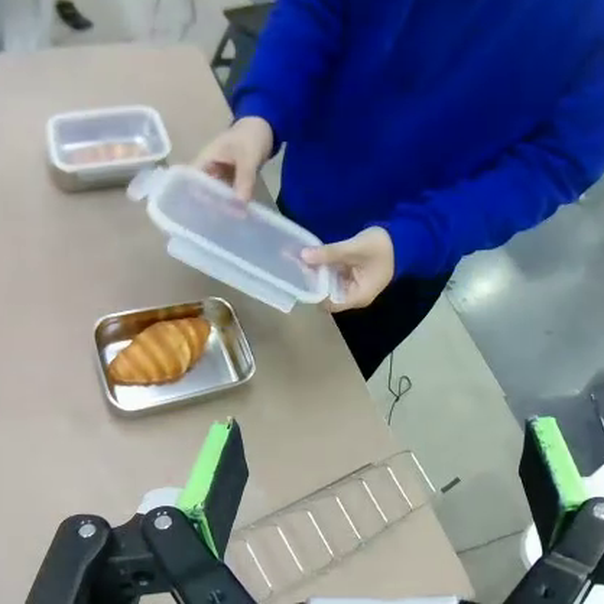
Operator: If the centre marker had to be moved to sit on the croissant, should the marker go right or left?
Robot: left
Operator: In a right-to-left scan of the image, is the croissant met after or before the midpoint?
Robot: after
